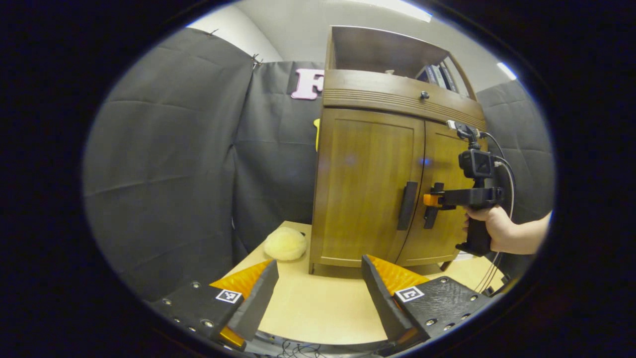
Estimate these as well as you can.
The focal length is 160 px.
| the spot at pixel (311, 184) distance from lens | 1305 mm |
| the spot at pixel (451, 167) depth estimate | 375 mm |
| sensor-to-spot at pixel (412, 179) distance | 411 mm |
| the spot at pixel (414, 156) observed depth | 402 mm |
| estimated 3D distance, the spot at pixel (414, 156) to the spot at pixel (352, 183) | 210 mm |
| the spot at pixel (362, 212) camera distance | 452 mm |
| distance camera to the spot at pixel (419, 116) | 373 mm |
